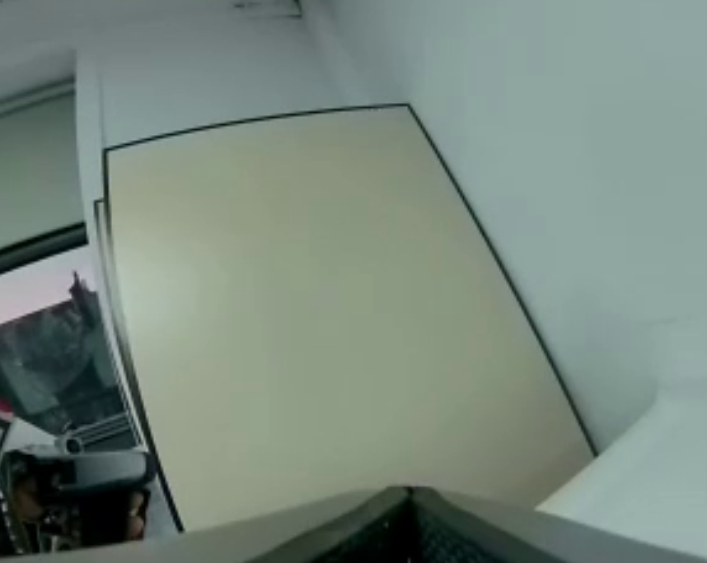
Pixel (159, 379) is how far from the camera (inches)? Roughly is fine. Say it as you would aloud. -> twenty-eight inches
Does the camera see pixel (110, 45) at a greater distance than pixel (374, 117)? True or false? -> true
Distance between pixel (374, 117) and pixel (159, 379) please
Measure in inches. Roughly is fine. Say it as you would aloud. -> thirty-six inches
